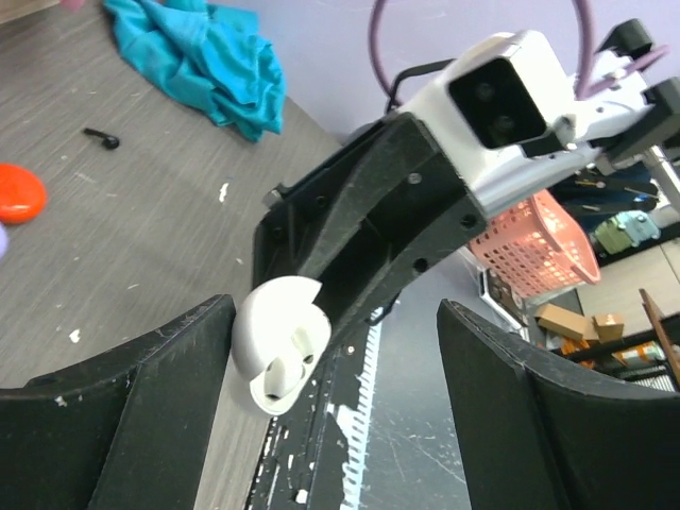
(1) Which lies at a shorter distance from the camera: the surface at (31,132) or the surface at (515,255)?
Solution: the surface at (31,132)
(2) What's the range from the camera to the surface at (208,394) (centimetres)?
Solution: 12.0 cm
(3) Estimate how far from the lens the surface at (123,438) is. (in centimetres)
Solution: 7.3 cm
